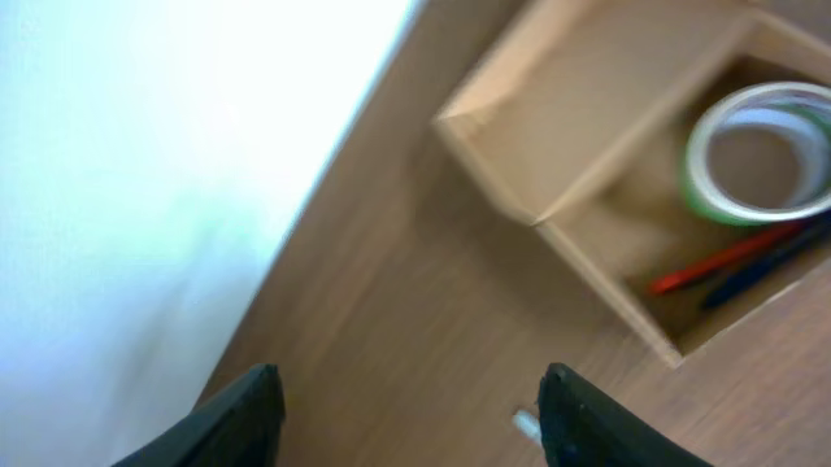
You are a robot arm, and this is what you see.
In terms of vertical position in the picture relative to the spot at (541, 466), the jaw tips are further up.
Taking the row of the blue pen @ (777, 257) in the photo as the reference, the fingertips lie below it.
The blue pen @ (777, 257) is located 361 millimetres from the end effector's fingertips.
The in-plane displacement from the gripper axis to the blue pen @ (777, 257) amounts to 279 millimetres right and 86 millimetres down.
